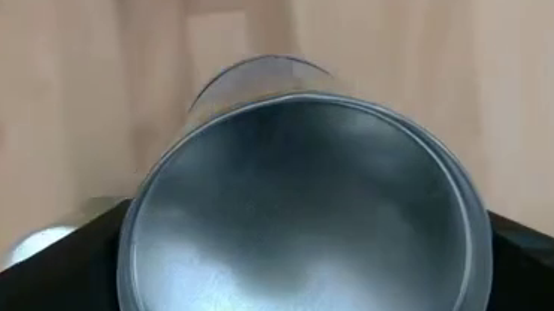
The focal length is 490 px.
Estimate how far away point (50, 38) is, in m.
0.348
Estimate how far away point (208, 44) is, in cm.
35.2
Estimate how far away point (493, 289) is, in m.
0.086
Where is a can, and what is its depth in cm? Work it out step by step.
Position in the image: (305, 260)
Endpoints: (125, 226), (489, 229)
Size in pixels = √((489 - 125)² + (229 - 226)²) = 364 px
Actual size ≈ 6.3 cm
Depth = focal length · actual size / size in pixels = 490 · 6.3 / 364 = 8.5 cm
